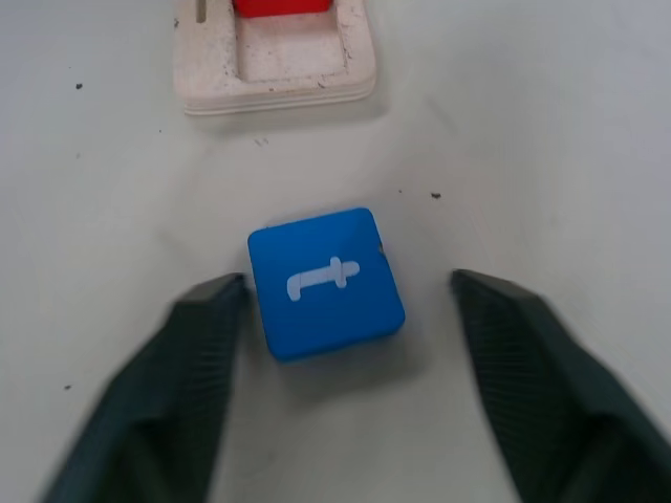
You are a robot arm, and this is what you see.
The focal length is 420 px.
Point [436, 78] lies at roughly 13.3 centimeters from the camera.
The distance between the lens and point [275, 45] is 13.1 centimeters.
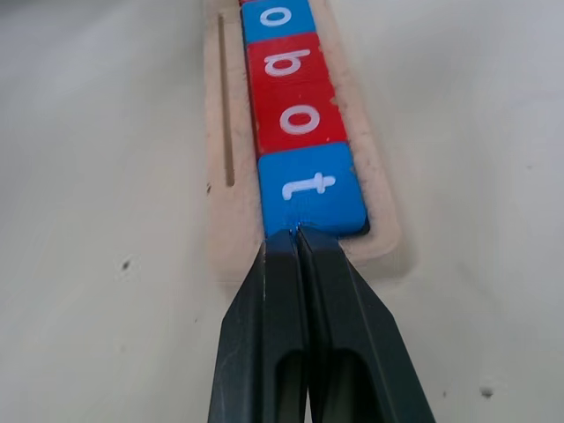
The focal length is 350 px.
Point [382, 120] lies at roughly 13.7 centimeters from the camera.
The distance between the lens and point [241, 190] is 11.6 centimeters.
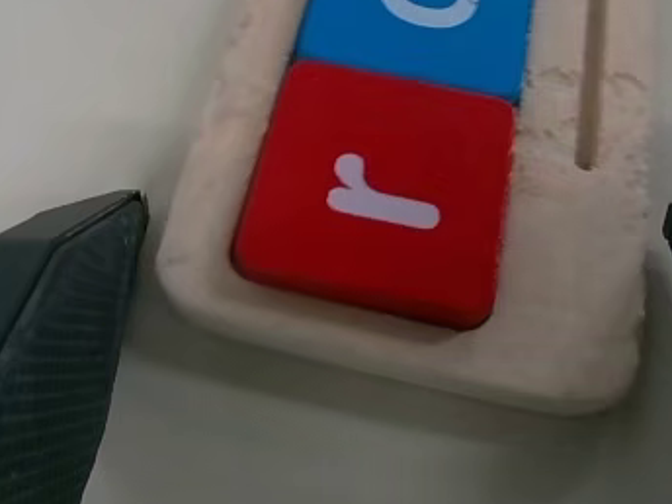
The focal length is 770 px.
Point [653, 333] lies at roughly 9.9 centimeters from the camera.
The distance between the lens and point [534, 141] is 10.0 centimeters.
